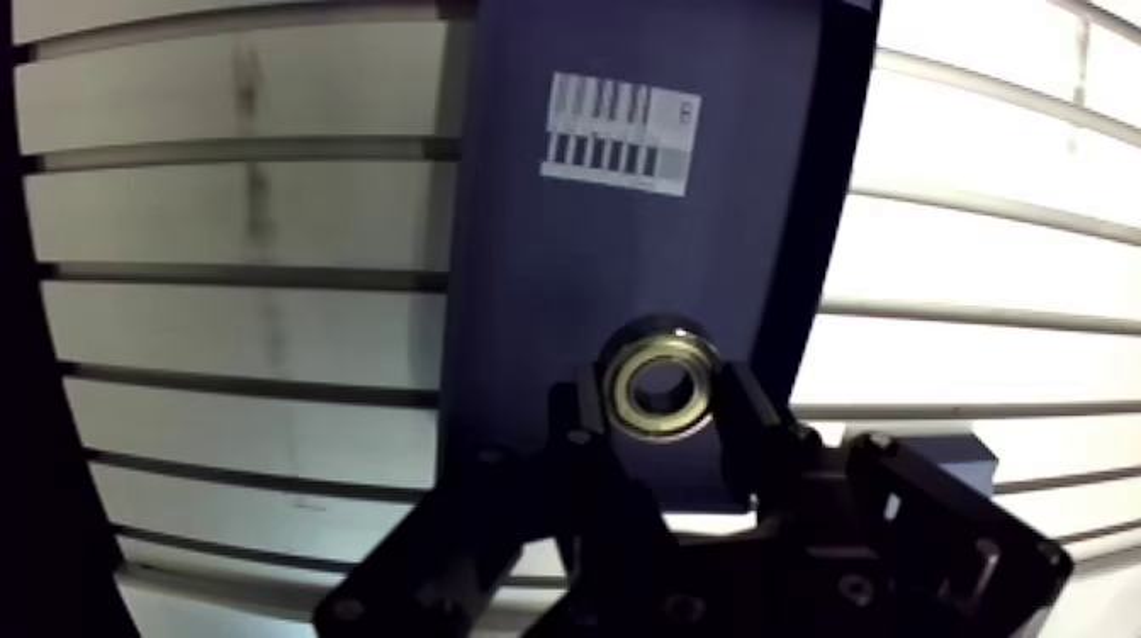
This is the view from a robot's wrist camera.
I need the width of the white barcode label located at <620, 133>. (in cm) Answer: ~5.0 centimeters
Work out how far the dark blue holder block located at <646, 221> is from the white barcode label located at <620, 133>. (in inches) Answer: ~1.3 inches
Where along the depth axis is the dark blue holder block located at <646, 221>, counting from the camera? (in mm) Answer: ~224 millimeters
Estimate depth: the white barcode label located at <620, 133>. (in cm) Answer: ~21.2 centimeters
